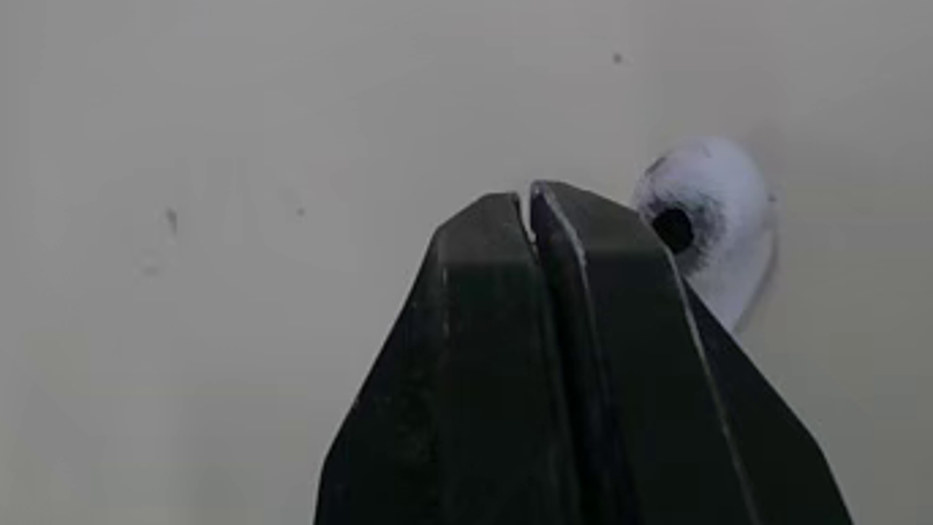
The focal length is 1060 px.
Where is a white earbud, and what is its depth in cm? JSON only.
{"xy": [705, 202], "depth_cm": 11.4}
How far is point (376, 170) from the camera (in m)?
0.123
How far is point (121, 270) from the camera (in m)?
0.127
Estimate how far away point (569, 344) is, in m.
0.072
